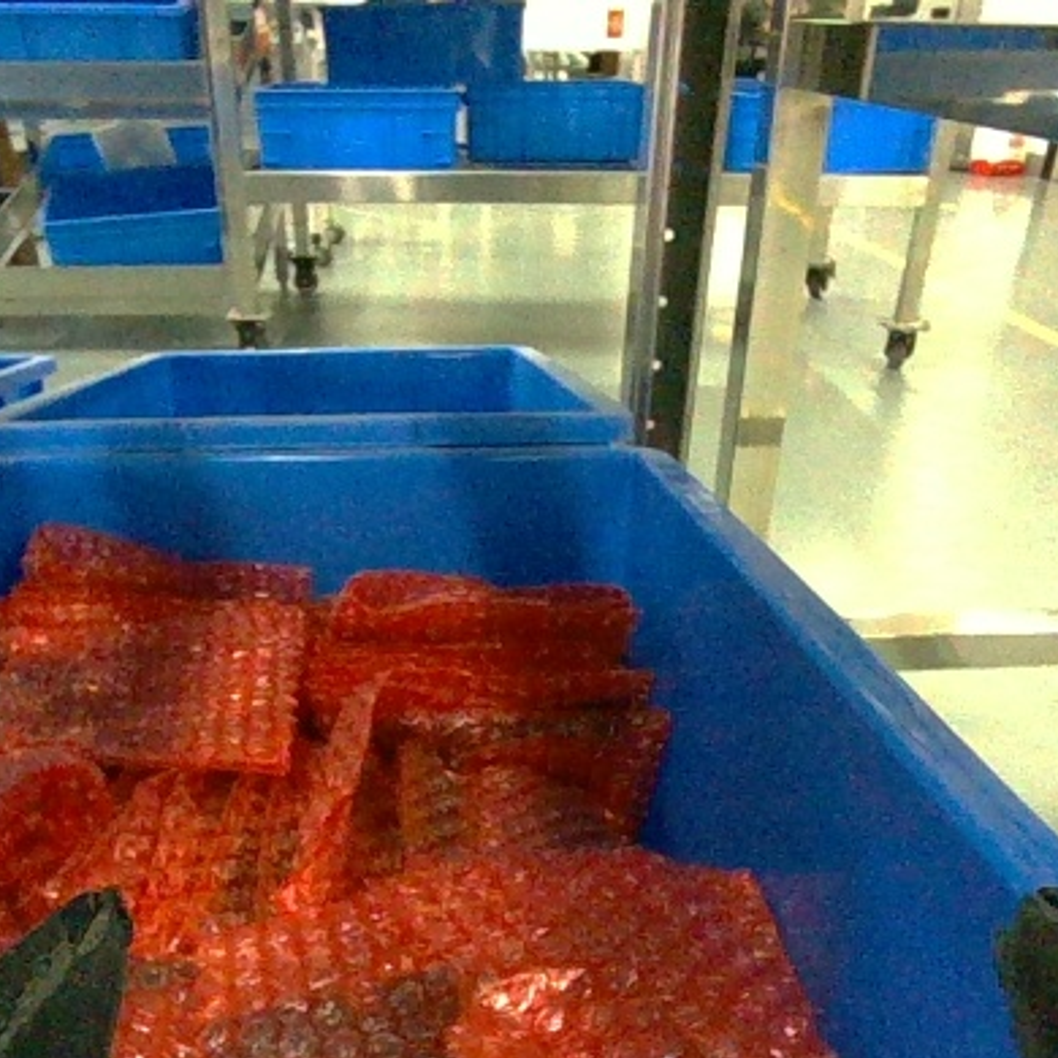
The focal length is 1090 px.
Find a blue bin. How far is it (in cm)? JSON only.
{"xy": [291, 394], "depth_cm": 99.9}
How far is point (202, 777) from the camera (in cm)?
40.4
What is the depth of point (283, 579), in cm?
52.6
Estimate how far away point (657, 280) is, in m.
0.796
